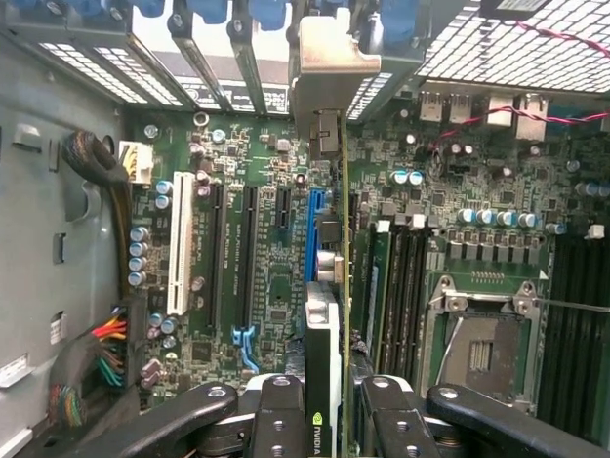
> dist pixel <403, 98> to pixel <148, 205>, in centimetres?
17 centimetres
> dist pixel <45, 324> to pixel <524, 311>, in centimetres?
27 centimetres
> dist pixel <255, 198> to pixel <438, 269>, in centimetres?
13 centimetres
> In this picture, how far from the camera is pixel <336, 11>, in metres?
0.13 metres
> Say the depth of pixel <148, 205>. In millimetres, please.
239 millimetres
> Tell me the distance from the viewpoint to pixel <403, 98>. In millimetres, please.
220 millimetres
